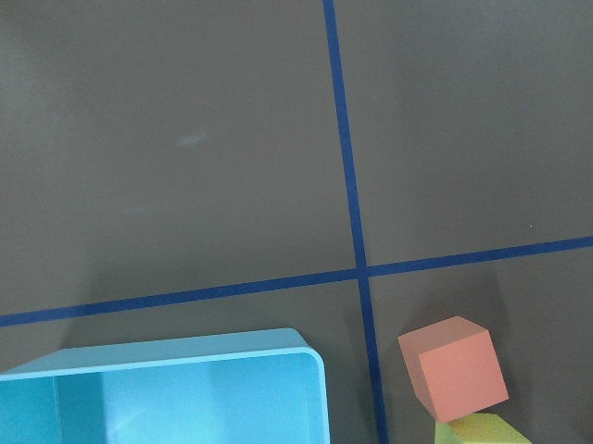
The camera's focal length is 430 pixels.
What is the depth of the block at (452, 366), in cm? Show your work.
Physical span ≈ 8.2 cm
Edge pixels: (438, 322), (468, 413)
Span in pixels = √((468 - 438)² + (413 - 322)²) = 96 px
Depth = focal length × physical span / span in pixels = 430 × 8.2 / 96 = 36.7 cm
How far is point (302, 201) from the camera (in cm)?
40.8
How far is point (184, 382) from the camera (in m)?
0.397
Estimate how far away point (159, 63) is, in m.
0.400
